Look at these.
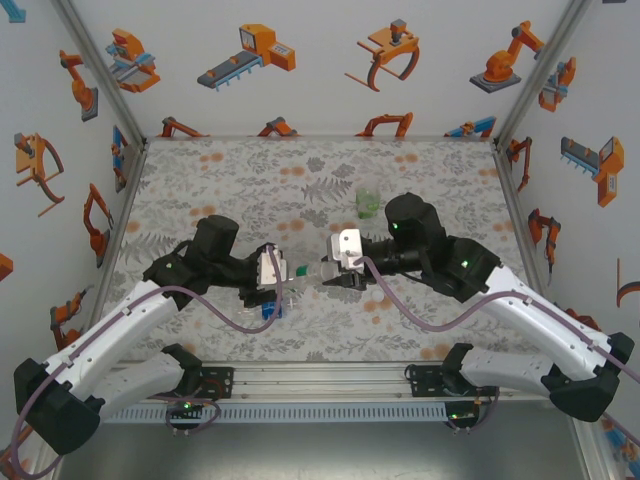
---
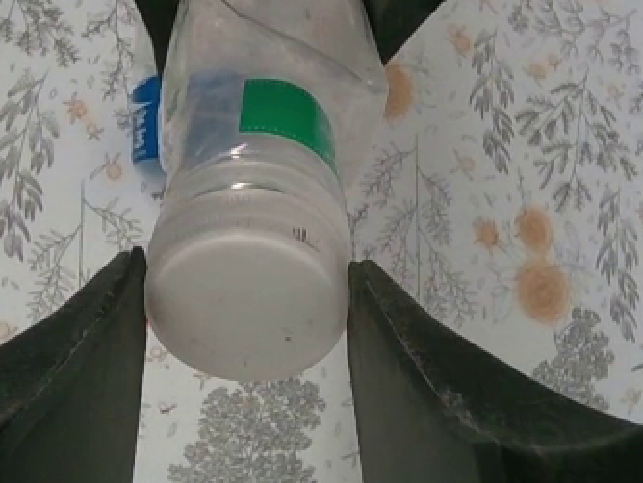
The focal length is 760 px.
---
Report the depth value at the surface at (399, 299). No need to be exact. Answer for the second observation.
~12 cm.
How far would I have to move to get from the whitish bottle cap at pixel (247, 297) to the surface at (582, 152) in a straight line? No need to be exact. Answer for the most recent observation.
~47 cm.
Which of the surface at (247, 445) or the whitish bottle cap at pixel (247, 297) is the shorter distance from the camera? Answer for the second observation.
The whitish bottle cap at pixel (247, 297).
